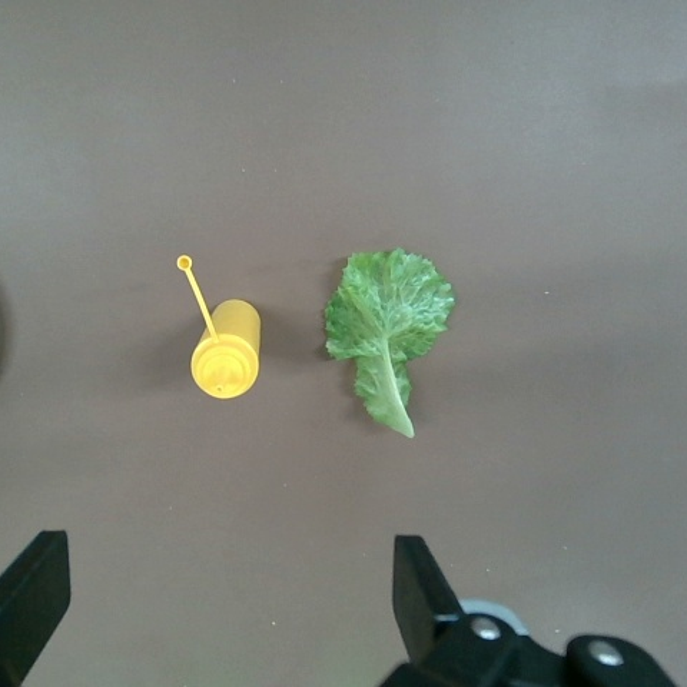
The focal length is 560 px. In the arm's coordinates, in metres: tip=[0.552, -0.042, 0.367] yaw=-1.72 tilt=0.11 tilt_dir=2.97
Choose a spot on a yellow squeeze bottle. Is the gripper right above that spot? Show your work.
Yellow squeeze bottle: at (225, 348)
Spot straight below the gripper: (254, 360)
Error right in the picture: about -0.020 m
Error up in the picture: about 0.010 m
Picture right, in the arm's axes = (cos(yaw), sin(yaw)) = (cos(-1.72), sin(-1.72)) = (-0.149, -0.989)
Picture up, in the arm's axes = (-sin(yaw), cos(yaw)) = (0.989, -0.149)
Move = error right * picture right + error up * picture up = -0.020 * (-0.149, -0.989) + 0.010 * (0.989, -0.149) = (0.013, 0.018) m
Target = tip + move = (0.552, -0.042) + (0.013, 0.018) = (0.565, -0.024) m
Distance to move = sqrt(0.013^2 + 0.018^2) = 0.022 m
Lined up (within 0.02 m)? 0.022 >= 0.02, so no
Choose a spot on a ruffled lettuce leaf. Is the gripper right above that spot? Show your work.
Ruffled lettuce leaf: at (388, 329)
Spot straight below the gripper: (254, 360)
Error right in the picture: about 0.119 m
Error up in the picture: about -0.004 m
Picture right, in the arm's axes = (cos(yaw), sin(yaw)) = (cos(-1.72), sin(-1.72)) = (-0.149, -0.989)
Picture up, in the arm's axes = (-sin(yaw), cos(yaw)) = (0.989, -0.149)
Move = error right * picture right + error up * picture up = 0.119 * (-0.149, -0.989) + (-0.004) * (0.989, -0.149) = (-0.022, -0.117) m
Target = tip + move = (0.552, -0.042) + (-0.022, -0.117) = (0.530, -0.159) m
Distance to move = sqrt((-0.022)^2 + (-0.117)^2) = 0.119 m
Lined up (within 0.02 m)? 0.119 >= 0.02, so no
